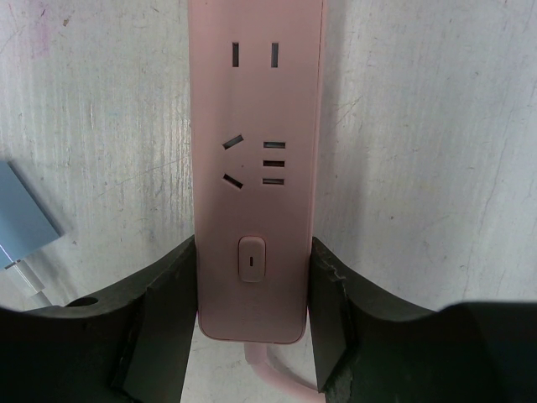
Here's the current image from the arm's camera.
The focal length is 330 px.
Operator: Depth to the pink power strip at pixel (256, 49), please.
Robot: About 10.4 cm
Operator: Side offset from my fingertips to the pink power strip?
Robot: Right 0.2 cm
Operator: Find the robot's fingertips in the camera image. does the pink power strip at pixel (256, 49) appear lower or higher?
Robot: Higher
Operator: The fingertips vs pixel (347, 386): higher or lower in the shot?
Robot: Higher
